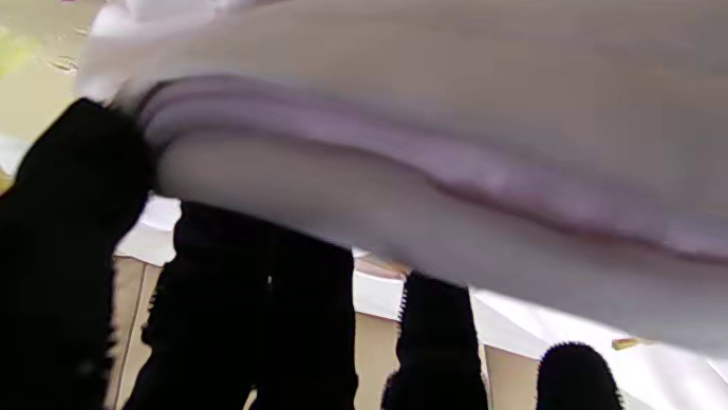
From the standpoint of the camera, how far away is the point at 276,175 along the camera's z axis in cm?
9.0

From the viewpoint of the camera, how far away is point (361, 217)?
0.09 meters

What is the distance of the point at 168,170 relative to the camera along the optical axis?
91 mm

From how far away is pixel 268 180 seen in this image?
9.0cm
